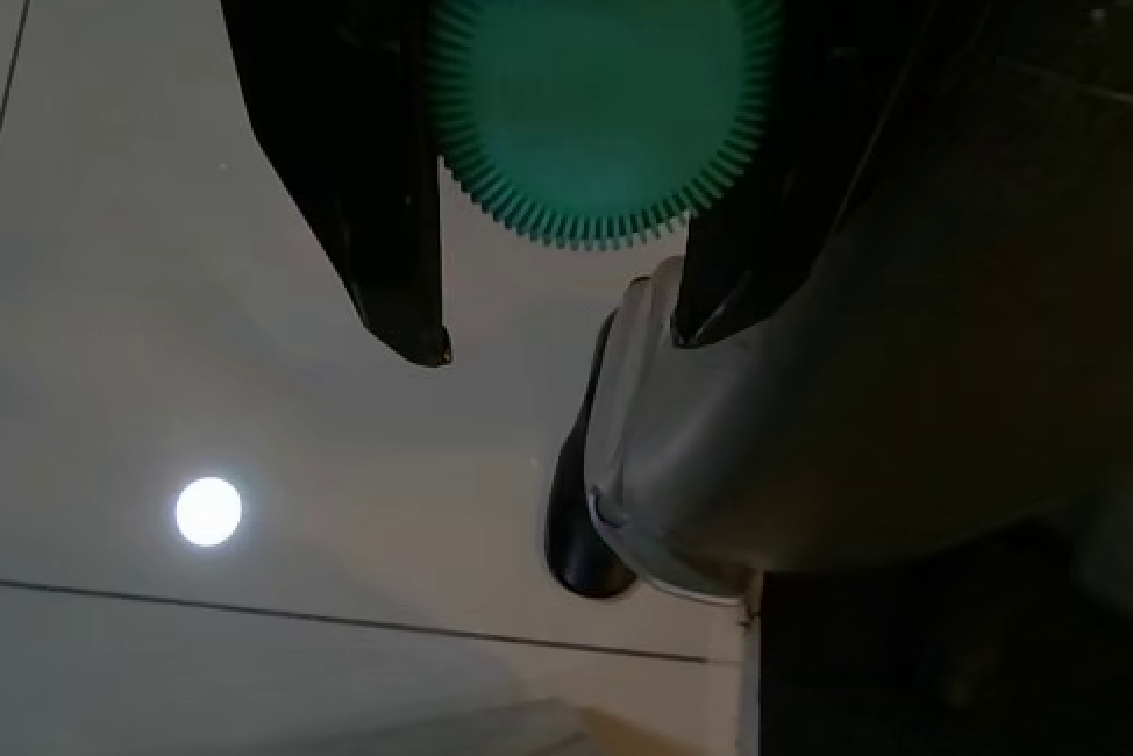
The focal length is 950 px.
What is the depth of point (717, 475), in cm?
19.8
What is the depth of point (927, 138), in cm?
9.2
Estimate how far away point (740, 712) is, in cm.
63.2
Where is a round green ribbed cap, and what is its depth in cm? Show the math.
Pixel: (601, 26)
Endpoints: (429, 72), (771, 72)
Size in pixels = 771 - 429 = 342 px
Real size: about 2.8 cm
Distance from the camera = focal length * real size / size in pixels = 950 * 2.8 / 342 = 7.8 cm
